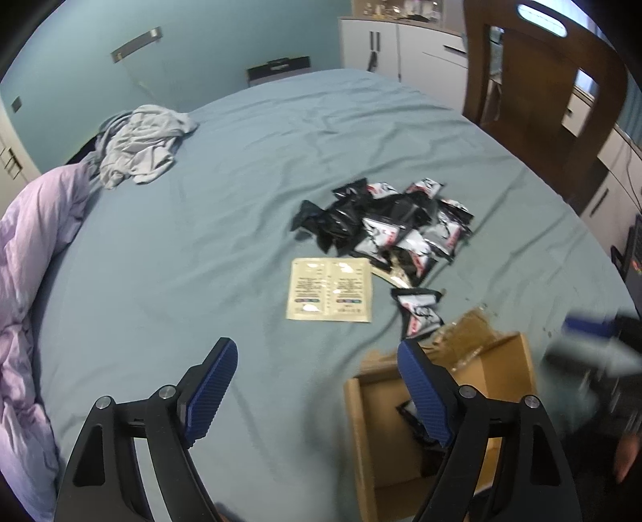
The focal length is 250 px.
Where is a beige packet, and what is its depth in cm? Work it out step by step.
Pixel: (328, 288)
Edge pixels: (289, 288), (371, 290)
Size in the image = √((371 − 289)² + (290 − 288)²) = 82 px
Physical size ≈ 9.3 cm
Distance from the camera = focal length × physical size ÷ size in the image = 250 × 9.3 ÷ 82 = 28.4 cm
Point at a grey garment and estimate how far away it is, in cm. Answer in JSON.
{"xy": [137, 143], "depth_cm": 42.7}
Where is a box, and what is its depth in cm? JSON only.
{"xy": [380, 425], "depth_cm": 20.6}
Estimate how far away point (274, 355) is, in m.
0.246
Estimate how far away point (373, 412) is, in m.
0.213
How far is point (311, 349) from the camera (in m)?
0.247
